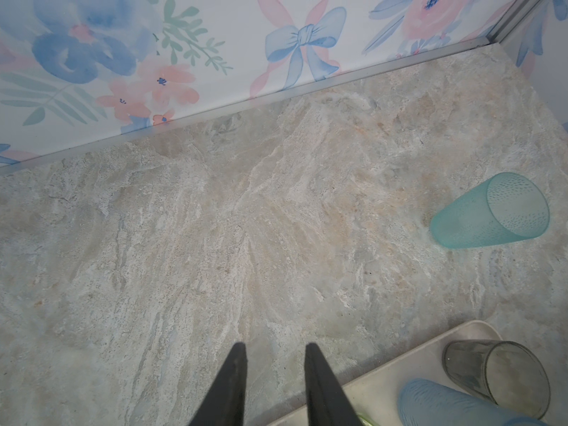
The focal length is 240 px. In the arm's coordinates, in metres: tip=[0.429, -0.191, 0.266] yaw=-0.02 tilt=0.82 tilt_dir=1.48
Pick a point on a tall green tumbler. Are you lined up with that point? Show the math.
Tall green tumbler: at (500, 213)
Spot straight below the gripper: (265, 321)
Offset right in the picture ≈ 0.276 m
Offset up in the picture ≈ 0.115 m
Picture right, in the arm's axes = (cos(yaw), sin(yaw)) = (cos(-0.02), sin(-0.02)) = (1.000, -0.020)
Picture up, in the arm's axes = (-sin(yaw), cos(yaw)) = (0.020, 1.000)
Move = offset right · picture right + offset up · picture up = 0.276 · (1.000, -0.020) + 0.115 · (0.020, 1.000) = (0.278, 0.109) m
Target = tip + move = (0.429, -0.191) + (0.278, 0.109) = (0.707, -0.082) m
Distance to move = √(0.278² + 0.109²) = 0.299 m
Lined up (within 0.02 m)? 0.299 ≥ 0.02, so no
